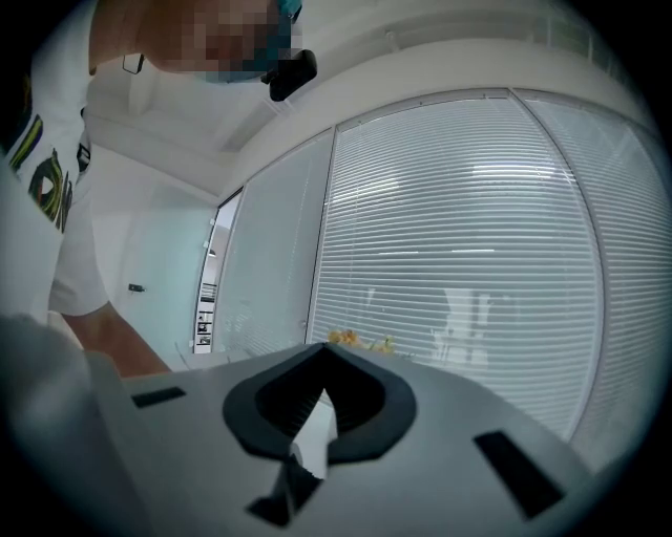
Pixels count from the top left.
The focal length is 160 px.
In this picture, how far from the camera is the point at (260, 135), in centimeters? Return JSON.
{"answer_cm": 165.0}
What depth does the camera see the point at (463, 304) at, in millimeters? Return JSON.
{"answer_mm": 377}
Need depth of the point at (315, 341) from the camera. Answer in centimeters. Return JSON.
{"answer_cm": 60.4}
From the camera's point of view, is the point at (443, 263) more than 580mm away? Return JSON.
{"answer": false}
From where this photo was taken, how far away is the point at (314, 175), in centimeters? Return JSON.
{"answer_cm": 84.4}
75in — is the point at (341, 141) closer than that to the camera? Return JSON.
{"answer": true}
